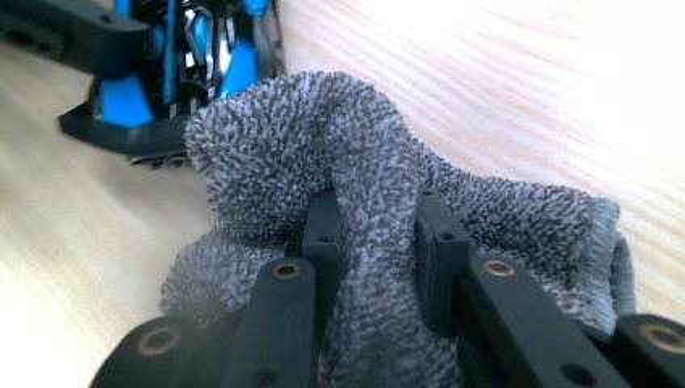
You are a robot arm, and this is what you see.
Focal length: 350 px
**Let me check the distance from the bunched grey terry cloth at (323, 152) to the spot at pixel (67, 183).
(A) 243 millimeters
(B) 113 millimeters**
(B)

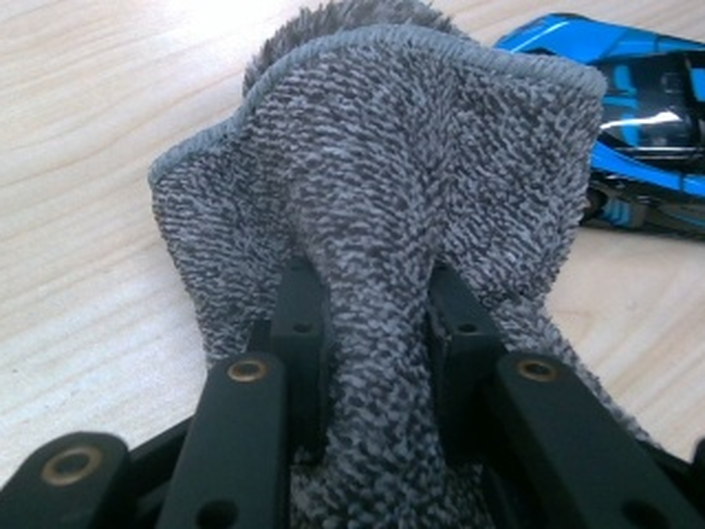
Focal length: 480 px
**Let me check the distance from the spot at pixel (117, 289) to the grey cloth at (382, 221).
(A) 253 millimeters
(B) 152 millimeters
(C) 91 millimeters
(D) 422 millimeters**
(C)

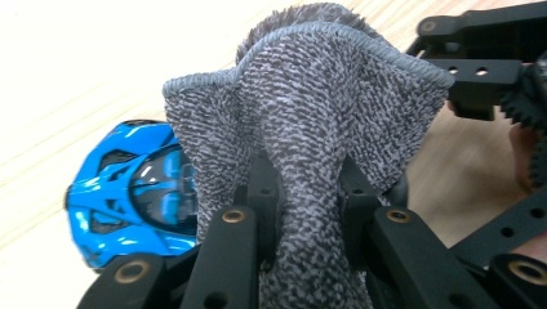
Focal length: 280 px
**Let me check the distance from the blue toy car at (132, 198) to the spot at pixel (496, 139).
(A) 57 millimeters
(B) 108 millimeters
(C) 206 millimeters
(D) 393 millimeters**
(C)

